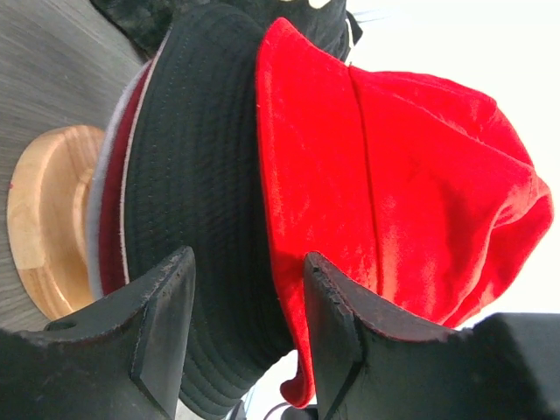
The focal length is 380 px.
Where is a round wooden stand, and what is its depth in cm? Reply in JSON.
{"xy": [49, 228], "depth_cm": 22.6}
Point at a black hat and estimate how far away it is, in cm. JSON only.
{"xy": [206, 176], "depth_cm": 16.0}
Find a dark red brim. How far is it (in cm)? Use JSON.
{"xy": [111, 220], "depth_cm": 15.8}
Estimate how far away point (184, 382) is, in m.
0.18
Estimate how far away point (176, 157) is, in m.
0.16
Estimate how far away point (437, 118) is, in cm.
17.1
